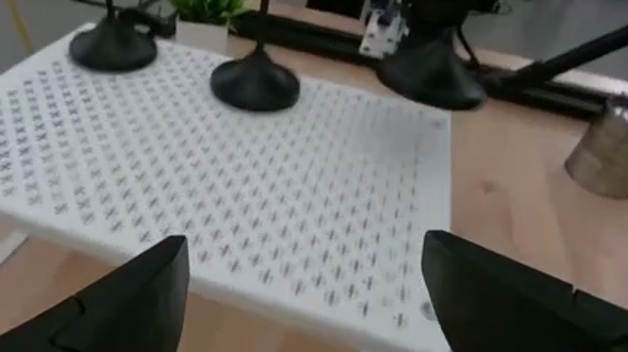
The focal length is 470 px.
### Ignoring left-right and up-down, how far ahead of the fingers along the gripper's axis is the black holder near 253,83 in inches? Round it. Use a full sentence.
Along the tool axis, the black holder near 253,83 sits beyond the tool tip by 9 inches.

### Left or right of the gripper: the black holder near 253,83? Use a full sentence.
Relative to the end effector, the black holder near 253,83 falls on the left.

